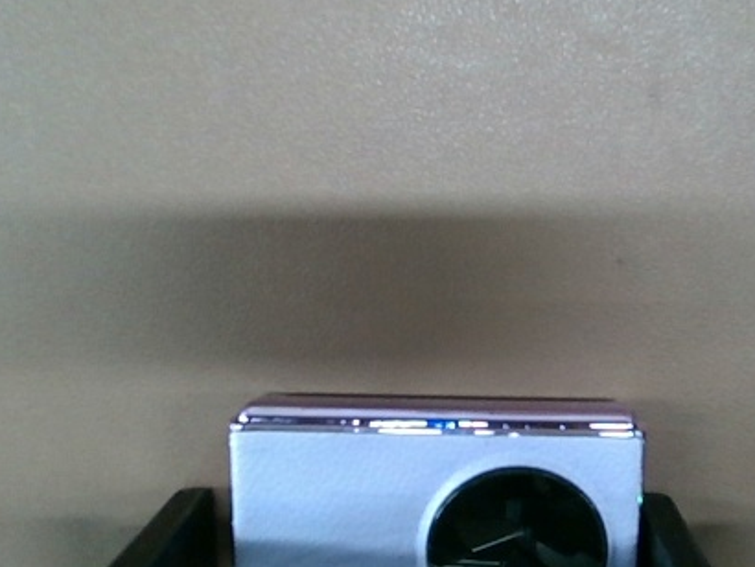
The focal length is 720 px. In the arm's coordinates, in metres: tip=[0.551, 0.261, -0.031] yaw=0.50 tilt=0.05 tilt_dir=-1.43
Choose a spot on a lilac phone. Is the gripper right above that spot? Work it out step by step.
Lilac phone: at (336, 527)
Spot straight below the gripper: (426, 509)
Offset right in the image ≈ -0.012 m
Offset up in the image ≈ 0.017 m, after correcting for the viewing angle (in raw pixels, the point is below the landing spot)
Image right, in the arm's axes = (cos(yaw), sin(yaw)) = (cos(0.50), sin(0.50)) = (0.878, 0.479)
Image up, in the arm's axes = (-sin(yaw), cos(yaw)) = (-0.479, 0.878)
Move = offset right × image right + offset up × image up = -0.012 × (0.878, 0.479) + 0.017 × (-0.479, 0.878) = (-0.019, 0.009) m
New position = tip + move = (0.551, 0.261) + (-0.019, 0.009) = (0.532, 0.270) m
Distance to move = √((-0.019)² + 0.009²) = 0.021 m
Lined up (within 0.02 m)? 0.021 ≥ 0.02, so no
